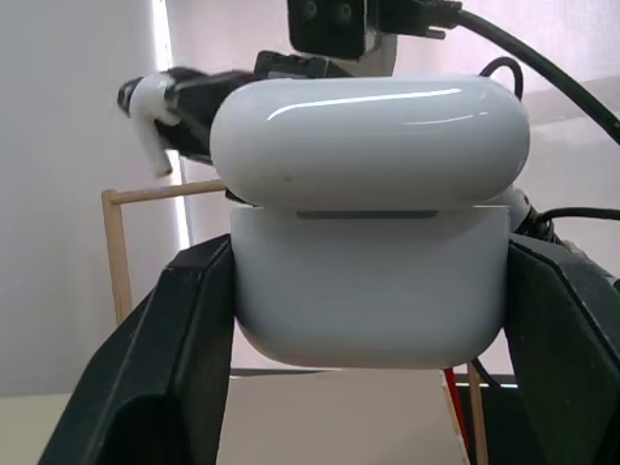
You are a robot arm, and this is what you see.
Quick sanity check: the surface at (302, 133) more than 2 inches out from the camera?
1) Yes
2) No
1) Yes

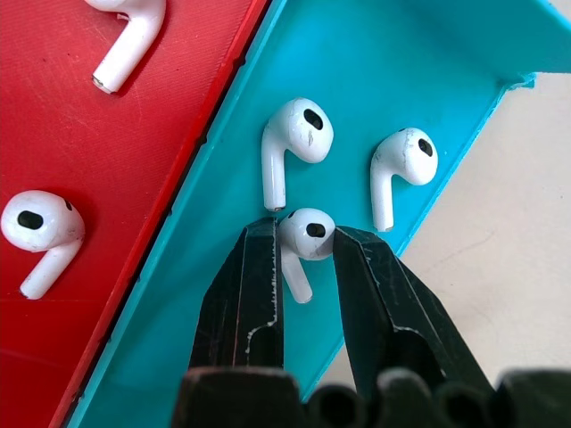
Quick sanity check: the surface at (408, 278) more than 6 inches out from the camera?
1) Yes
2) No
2) No

